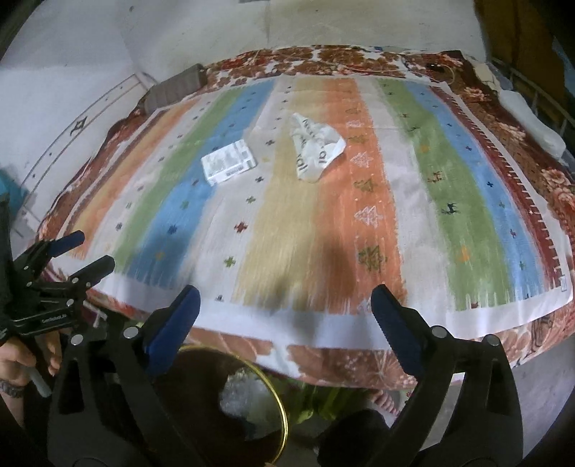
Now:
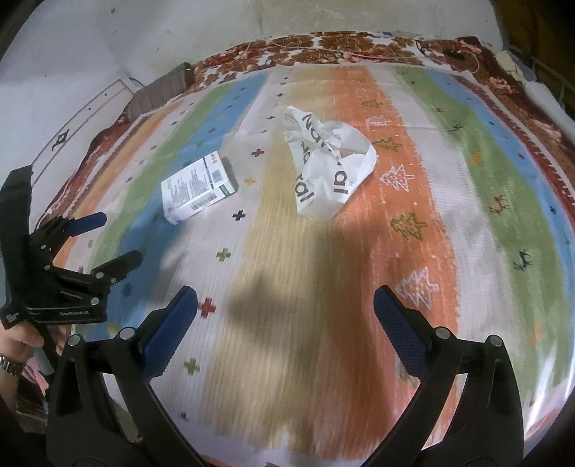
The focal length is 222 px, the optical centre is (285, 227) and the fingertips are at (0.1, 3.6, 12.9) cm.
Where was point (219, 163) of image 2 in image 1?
[245, 147]
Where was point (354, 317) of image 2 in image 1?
[330, 228]
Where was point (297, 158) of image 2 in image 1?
[297, 146]
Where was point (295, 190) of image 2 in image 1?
[296, 164]
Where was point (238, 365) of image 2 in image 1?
[261, 257]
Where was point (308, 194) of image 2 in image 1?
[304, 165]
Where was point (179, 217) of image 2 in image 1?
[216, 180]
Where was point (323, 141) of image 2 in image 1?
[314, 134]
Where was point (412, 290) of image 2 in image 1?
[364, 216]
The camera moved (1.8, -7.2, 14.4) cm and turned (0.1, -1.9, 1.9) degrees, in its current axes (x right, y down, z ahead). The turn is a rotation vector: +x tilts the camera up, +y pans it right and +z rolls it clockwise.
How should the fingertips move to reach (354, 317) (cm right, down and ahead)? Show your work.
Match in image 1: (330, 228)
Lens distortion: too large to triangulate
Estimated depth ≈ 16.1 cm
Right of the camera ≈ 5.5 cm
Down from the camera ≈ 7.3 cm
From the fingertips = (right, down, depth) − fingertips = (5.5, 7.3, 16.1) − (0.1, 3.6, 12.9) = (5.4, 3.7, 3.2) cm
Between the fingers? no
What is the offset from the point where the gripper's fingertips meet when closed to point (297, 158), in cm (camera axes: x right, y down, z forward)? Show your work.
Match in image 1: (297, 146)
Lens distortion: too large to triangulate
Estimated depth ≈ 25.5 cm
Right of the camera ≈ 1.4 cm
Down from the camera ≈ -8.2 cm
From the fingertips = (right, down, depth) − fingertips = (1.4, -8.2, 25.5) − (0.1, 3.6, 12.9) = (1.3, -11.8, 12.6) cm
Between the fingers? no
